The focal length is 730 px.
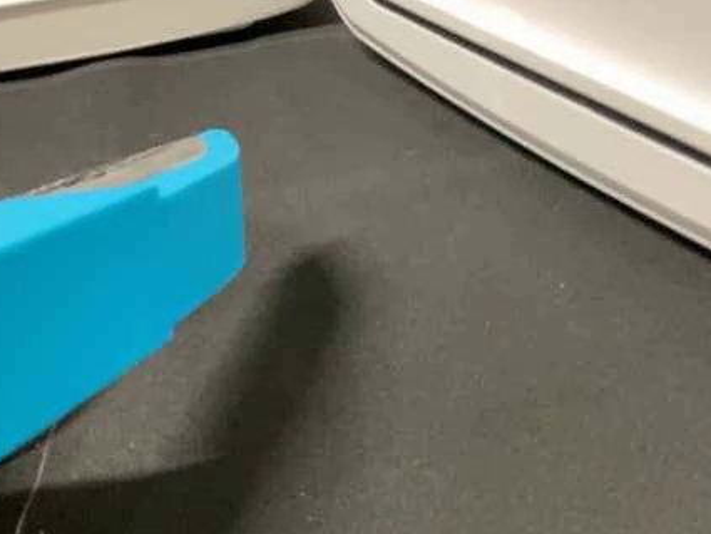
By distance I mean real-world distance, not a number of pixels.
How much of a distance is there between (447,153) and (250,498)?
136 mm

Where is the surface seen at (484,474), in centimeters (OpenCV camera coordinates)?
(2.9, 4.6, 16.3)

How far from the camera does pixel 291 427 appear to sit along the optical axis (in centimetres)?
17.6

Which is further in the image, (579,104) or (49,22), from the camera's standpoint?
(49,22)

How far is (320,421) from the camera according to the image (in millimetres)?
177

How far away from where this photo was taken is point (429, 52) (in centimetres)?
25.3

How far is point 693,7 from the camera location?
17.2cm

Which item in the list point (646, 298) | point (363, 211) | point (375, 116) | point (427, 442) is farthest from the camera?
point (375, 116)

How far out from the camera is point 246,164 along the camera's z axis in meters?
0.25

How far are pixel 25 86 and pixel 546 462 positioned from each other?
0.844 feet

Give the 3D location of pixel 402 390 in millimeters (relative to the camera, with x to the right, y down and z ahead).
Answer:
(12, 31, 181)

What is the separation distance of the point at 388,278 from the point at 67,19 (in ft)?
0.60

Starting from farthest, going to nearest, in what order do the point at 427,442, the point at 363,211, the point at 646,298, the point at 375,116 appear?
the point at 375,116 → the point at 363,211 → the point at 646,298 → the point at 427,442

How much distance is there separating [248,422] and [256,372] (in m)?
0.01

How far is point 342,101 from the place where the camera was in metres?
0.28

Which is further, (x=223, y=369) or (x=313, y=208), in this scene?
(x=313, y=208)

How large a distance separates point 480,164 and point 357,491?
122mm

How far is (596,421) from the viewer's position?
6.73 inches

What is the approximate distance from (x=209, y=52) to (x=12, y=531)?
21.2 cm

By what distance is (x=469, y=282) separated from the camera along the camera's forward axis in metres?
0.21

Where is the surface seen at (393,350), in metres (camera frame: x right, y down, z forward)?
(0.010, 0.022, 0.191)

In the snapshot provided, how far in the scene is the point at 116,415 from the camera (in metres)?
0.18

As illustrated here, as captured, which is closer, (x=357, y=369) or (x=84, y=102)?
(x=357, y=369)
